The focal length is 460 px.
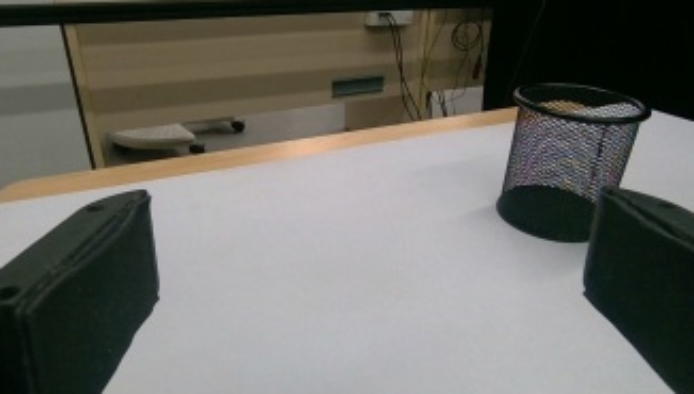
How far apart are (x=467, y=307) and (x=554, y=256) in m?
0.093

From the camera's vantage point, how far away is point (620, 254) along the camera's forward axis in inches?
3.40

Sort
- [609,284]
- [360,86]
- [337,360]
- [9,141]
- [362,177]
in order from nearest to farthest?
[609,284], [337,360], [362,177], [9,141], [360,86]

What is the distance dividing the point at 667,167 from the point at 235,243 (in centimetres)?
44.0

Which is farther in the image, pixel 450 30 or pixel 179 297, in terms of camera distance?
pixel 450 30

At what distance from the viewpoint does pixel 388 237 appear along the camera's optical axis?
1.146 feet

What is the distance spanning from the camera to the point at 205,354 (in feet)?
0.787

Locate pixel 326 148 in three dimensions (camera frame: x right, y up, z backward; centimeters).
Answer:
(-2.5, 5.9, -55.1)

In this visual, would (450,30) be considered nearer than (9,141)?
No

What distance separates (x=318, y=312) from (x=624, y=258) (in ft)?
0.677

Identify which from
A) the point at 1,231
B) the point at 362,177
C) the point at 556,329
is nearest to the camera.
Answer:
the point at 556,329

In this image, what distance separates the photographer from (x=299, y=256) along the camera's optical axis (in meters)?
0.322

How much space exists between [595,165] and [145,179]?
39.5cm

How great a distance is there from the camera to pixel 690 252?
7.2 centimetres

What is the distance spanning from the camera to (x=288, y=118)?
95.44 inches

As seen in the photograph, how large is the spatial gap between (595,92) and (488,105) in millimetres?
1312

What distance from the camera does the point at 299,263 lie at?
315 millimetres

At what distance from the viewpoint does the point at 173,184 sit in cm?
41.2

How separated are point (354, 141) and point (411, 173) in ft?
0.460

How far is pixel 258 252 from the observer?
0.323m

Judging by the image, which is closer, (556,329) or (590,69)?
(556,329)

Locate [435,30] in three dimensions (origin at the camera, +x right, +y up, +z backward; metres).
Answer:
(0.322, 0.610, -1.689)

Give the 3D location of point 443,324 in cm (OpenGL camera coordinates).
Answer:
(5.5, -7.2, -26.8)
